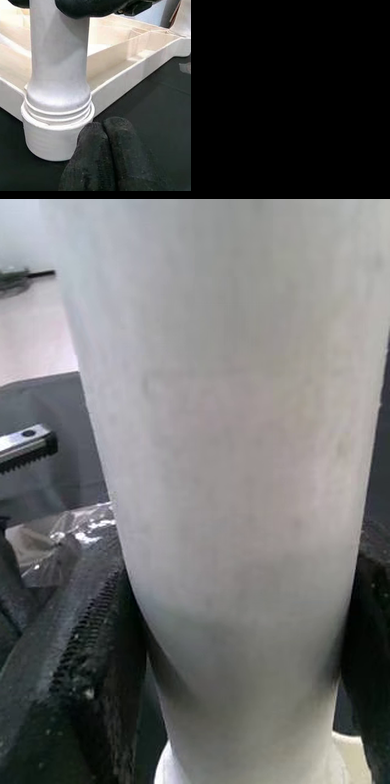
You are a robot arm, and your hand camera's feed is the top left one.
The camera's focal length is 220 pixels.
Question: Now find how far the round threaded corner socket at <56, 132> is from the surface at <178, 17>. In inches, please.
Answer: roughly 16.1 inches

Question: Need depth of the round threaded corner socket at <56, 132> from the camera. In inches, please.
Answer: roughly 5.6 inches

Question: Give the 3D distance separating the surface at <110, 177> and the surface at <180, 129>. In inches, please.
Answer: roughly 7.3 inches

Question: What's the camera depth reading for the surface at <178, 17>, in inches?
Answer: roughly 17.9 inches

